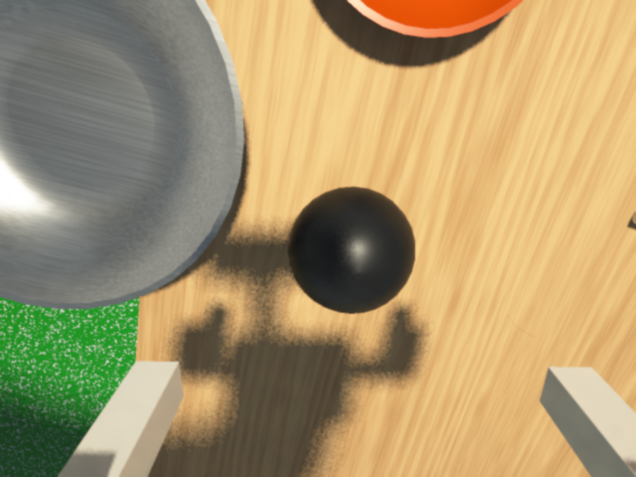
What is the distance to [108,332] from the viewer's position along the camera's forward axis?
0.233m

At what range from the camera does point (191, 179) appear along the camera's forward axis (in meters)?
0.190

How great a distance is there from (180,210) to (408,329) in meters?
0.145

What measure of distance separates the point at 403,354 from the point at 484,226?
9.0cm

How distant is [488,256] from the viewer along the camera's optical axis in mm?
220

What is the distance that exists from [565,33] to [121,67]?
0.206 m

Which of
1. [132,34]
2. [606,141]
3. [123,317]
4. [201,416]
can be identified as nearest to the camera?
[132,34]

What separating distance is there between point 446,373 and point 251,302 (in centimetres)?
12.8

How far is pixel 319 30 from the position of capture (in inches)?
7.15

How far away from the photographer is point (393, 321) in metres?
0.233

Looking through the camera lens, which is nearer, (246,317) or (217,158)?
(217,158)

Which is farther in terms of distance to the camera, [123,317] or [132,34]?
[123,317]

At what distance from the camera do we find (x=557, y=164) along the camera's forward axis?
0.203 metres

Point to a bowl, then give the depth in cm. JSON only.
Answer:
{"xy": [111, 146], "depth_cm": 19.4}

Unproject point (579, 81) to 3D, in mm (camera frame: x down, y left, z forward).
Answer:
(-75, -126, 190)

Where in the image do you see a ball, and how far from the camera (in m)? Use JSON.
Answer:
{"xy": [352, 249], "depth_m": 0.156}

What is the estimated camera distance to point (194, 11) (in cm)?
14.9

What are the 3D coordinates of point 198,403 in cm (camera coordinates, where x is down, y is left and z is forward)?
(10.5, 7.6, 25.1)

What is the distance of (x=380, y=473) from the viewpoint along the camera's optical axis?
0.272 meters
